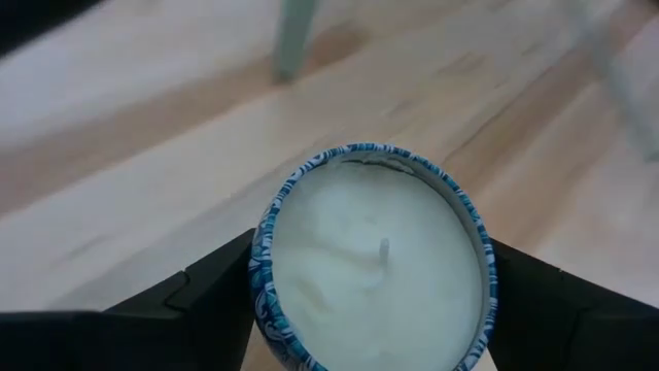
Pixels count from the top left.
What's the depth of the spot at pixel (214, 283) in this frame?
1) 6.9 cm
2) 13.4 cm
1
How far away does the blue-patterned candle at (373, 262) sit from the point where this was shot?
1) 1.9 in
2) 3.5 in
2
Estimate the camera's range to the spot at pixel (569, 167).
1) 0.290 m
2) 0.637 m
1
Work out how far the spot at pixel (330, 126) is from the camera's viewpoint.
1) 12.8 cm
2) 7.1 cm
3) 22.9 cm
3
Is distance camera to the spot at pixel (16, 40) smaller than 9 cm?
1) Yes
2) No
2
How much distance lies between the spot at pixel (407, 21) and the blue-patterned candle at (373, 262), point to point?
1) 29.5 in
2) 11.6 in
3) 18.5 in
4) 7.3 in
2
